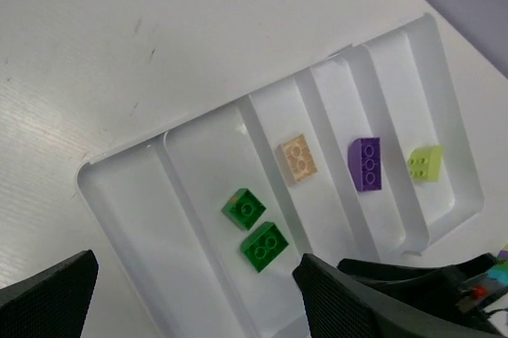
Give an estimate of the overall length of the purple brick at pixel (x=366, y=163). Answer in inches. It measures roughly 2.5 inches.
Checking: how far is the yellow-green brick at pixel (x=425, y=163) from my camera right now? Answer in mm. Looks like 461 millimeters.
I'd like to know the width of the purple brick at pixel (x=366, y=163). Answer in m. 0.039 meters wide.
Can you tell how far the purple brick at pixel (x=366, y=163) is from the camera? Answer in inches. Depth: 17.4 inches.
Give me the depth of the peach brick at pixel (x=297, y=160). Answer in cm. It's about 39.7 centimeters away.
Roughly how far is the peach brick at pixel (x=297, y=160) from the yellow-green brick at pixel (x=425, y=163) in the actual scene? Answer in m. 0.190 meters or so.
